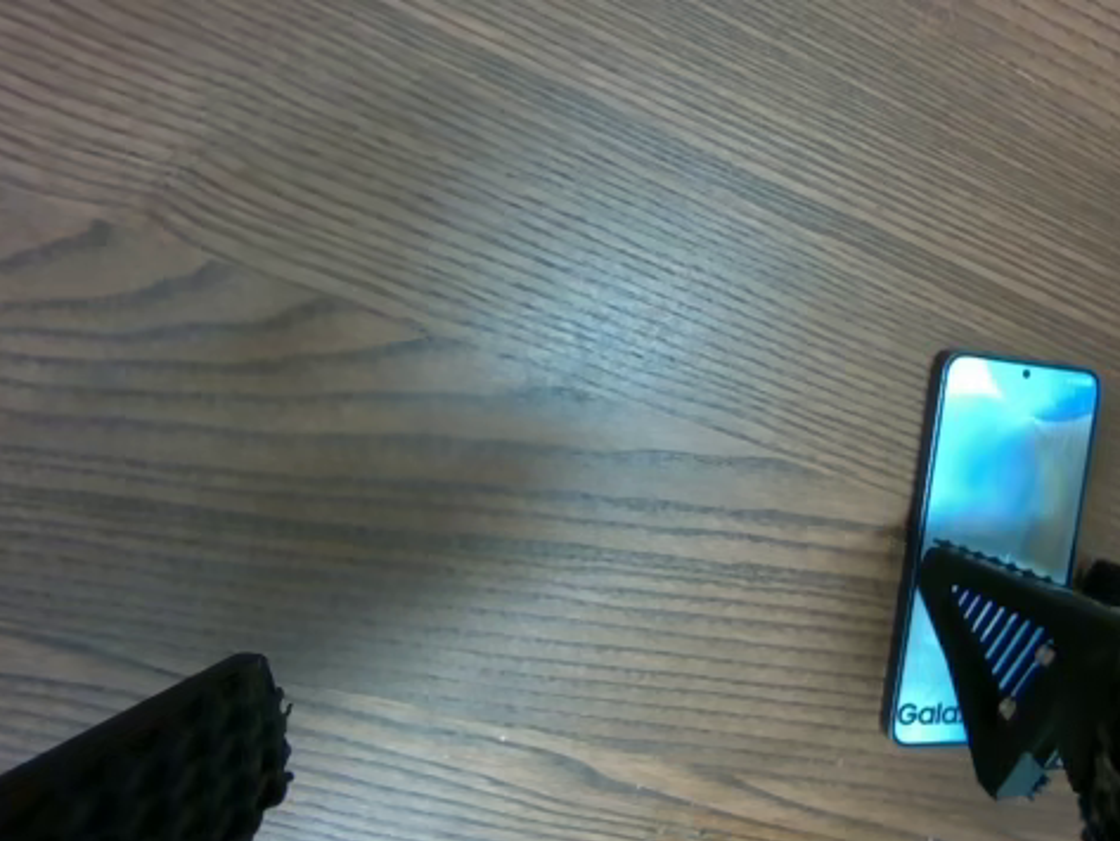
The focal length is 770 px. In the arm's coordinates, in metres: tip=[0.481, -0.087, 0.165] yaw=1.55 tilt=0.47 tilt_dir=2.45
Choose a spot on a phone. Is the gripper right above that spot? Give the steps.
Phone: pixel (1012, 418)
Going straight down, the gripper lands at: (500, 482)
Error right in the picture ≈ 0.197 m
Error up in the picture ≈ 0.020 m
Picture right, in the arm's axes = (cos(yaw), sin(yaw)) = (cos(1.55), sin(1.55)) = (0.021, 1.000)
Picture up, in the arm's axes = (-sin(yaw), cos(yaw)) = (-1.000, 0.021)
Move = error right × picture right + error up × picture up = 0.197 × (0.021, 1.000) + 0.020 × (-1.000, 0.021) = (-0.016, 0.197) m
Target = tip + move = (0.481, -0.087) + (-0.016, 0.197) = (0.465, 0.110) m
Distance to move = √((-0.016)² + 0.197²) = 0.198 m
Lined up (within 0.02 m)? 0.198 ≥ 0.02, so no
